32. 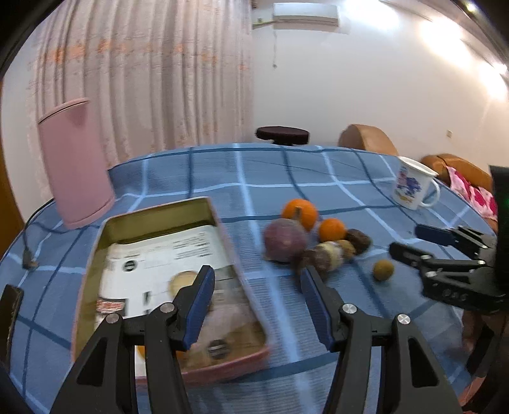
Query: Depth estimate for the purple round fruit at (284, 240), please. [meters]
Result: Depth: 0.19 meters.
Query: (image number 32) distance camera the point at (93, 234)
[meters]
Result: 0.24 meters.
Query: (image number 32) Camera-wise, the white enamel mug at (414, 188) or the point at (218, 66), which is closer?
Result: Looks like the white enamel mug at (414, 188).
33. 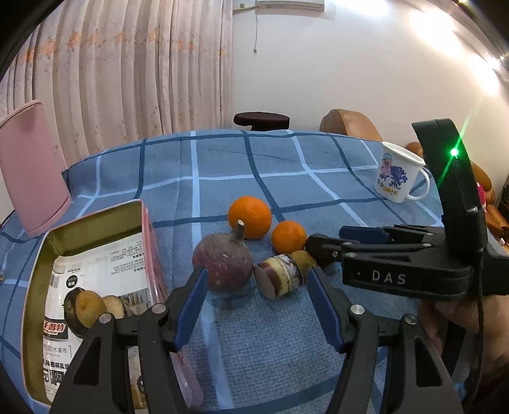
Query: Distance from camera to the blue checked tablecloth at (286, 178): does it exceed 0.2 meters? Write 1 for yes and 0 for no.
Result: 1
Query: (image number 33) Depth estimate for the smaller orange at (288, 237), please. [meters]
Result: I'd say 0.18 meters.
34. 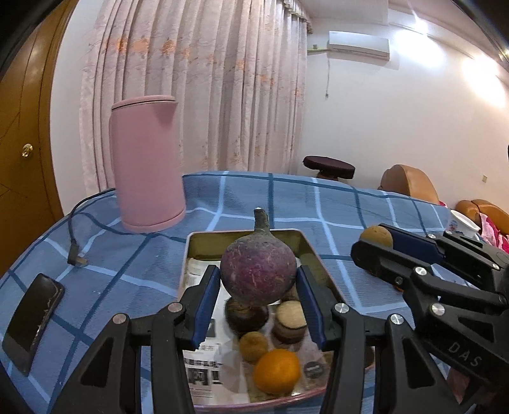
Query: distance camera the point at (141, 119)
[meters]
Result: Maybe 0.22 meters.
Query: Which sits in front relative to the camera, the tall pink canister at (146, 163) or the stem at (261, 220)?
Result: The stem.
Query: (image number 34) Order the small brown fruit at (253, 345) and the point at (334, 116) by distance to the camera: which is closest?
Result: The small brown fruit at (253, 345) is nearer.
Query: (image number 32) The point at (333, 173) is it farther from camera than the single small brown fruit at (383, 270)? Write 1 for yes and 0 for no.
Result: 1
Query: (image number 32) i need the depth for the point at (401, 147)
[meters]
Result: 1.98 meters, roughly.
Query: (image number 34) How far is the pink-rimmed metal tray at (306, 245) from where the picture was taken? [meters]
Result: Close to 0.24 meters.
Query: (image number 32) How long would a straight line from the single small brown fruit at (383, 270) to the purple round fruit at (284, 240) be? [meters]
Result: 0.12 meters
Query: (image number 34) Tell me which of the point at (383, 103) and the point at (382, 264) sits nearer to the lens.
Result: The point at (382, 264) is closest.
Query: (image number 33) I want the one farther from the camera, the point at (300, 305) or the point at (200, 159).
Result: The point at (200, 159) is the more distant one.
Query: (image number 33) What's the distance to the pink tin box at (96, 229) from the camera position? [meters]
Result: I'd estimate 0.17 meters.
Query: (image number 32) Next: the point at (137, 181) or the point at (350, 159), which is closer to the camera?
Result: That's the point at (137, 181).
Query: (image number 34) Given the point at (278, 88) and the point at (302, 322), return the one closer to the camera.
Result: Should be the point at (302, 322).
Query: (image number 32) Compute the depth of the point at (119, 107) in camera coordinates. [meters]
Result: Roughly 0.75 meters from the viewpoint.
